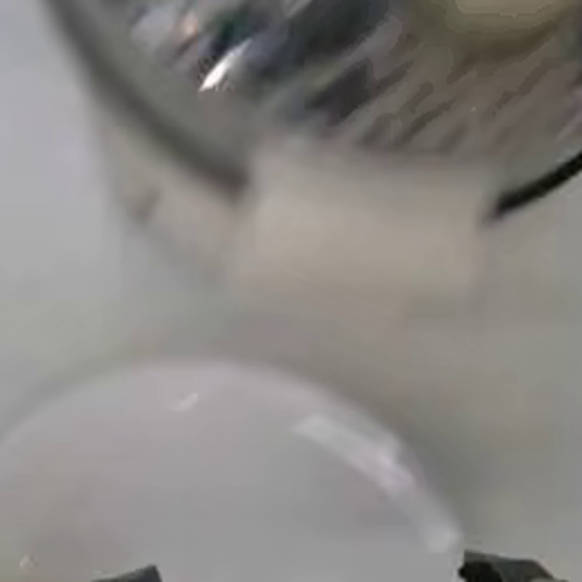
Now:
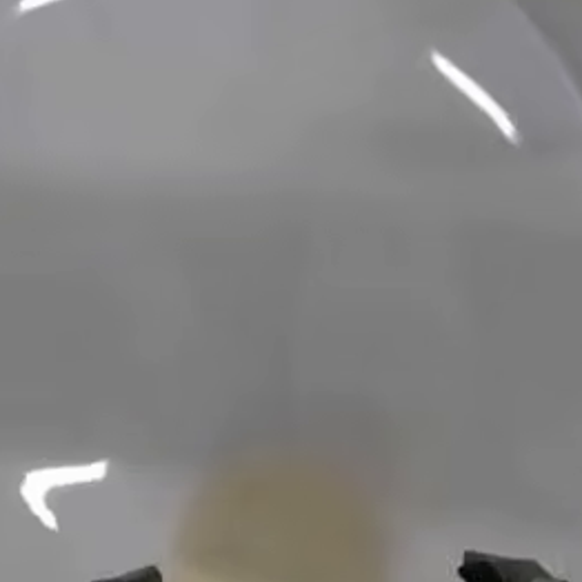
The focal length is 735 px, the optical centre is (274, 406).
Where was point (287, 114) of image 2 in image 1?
[237, 496]
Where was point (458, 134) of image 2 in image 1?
[347, 505]
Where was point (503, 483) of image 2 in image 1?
out of view
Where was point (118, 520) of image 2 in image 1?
out of view
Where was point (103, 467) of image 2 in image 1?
out of view
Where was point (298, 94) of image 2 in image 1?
[244, 484]
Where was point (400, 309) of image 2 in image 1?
out of view
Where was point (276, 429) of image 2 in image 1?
out of view
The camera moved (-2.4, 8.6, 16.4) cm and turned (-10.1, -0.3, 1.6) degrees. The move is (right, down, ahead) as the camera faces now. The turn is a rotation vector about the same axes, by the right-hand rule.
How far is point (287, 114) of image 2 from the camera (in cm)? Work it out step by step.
In image 1: (237, 496)
Lens distortion: small
Corrected for the turn = (237, 496) rotated by (10.1, 0.3, -1.6) degrees = (242, 367)
Parallax in y = 367 - 114 = 253 px
Pixels from centre = 367 - 406 = -39 px
Depth = (focal length × move down - pixels from centre × move ahead) / parallax = (735 × 8.6 - (-39) × 16.4) / 253 = (6321 - (-639.6)) / 253 = 6960.6 / 253 = 27.5 cm
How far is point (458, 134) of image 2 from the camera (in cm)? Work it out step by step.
In image 1: (347, 505)
Lens distortion: small
Corrected for the turn = (347, 505) rotated by (10.1, 0.3, -1.6) degrees = (351, 373)
Parallax in y = 373 - 134 = 239 px
Pixels from centre = 373 - 406 = -33 px
Depth = (focal length × move down - pixels from centre × move ahead) / parallax = (735 × 8.6 - (-33) × 16.4) / 239 = (6321 - (-541.2)) / 239 = 6862.2 / 239 = 28.7 cm
